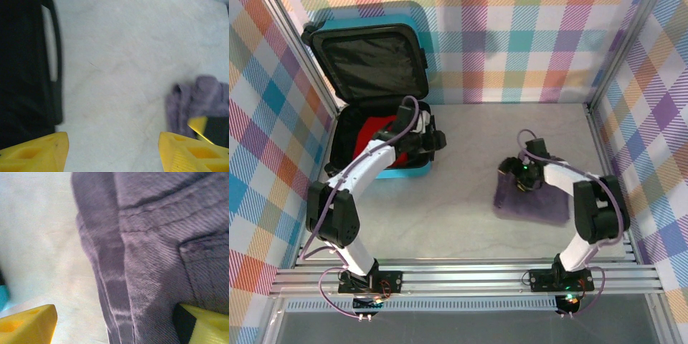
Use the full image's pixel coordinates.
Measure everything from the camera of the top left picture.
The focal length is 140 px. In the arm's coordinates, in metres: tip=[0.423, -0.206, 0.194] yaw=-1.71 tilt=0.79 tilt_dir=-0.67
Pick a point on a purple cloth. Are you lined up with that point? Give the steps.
Purple cloth: pixel (200, 97)
Spot straight below the gripper: (68, 125)
Offset right in the image ≈ 0.306 m
Offset up in the image ≈ 0.059 m
Image right, in the arm's axes = (cos(yaw), sin(yaw)) = (cos(-1.71), sin(-1.71)) = (-0.139, -0.990)
Image up, in the arm's axes = (-sin(yaw), cos(yaw)) = (0.990, -0.139)
Move = offset right × image right + offset up × image up = 0.306 × (-0.139, -0.990) + 0.059 × (0.990, -0.139) = (0.016, -0.311) m
Target = tip + move = (0.423, -0.206) + (0.016, -0.311) = (0.439, -0.517) m
Distance to move = √(0.016² + (-0.311)²) = 0.311 m
Lined up (within 0.02 m)? 0.311 ≥ 0.02, so no
